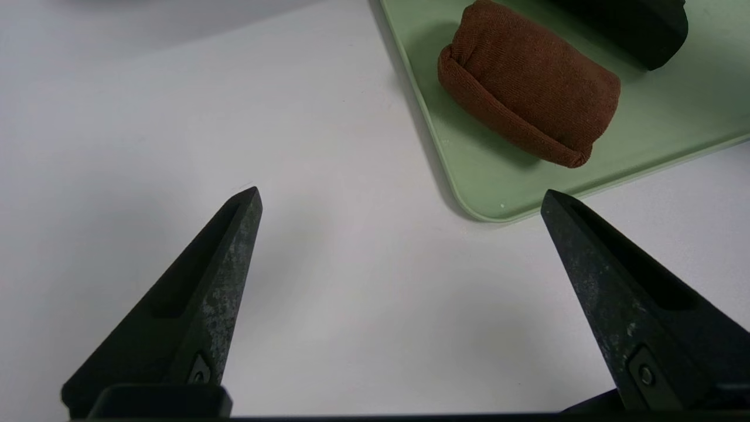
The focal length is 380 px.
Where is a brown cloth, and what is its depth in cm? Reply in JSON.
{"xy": [517, 75], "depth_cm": 24.2}
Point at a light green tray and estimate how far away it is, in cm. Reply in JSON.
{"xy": [681, 119], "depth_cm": 30.3}
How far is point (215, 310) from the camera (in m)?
0.09
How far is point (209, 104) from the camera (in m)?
0.30
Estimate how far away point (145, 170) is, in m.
0.29
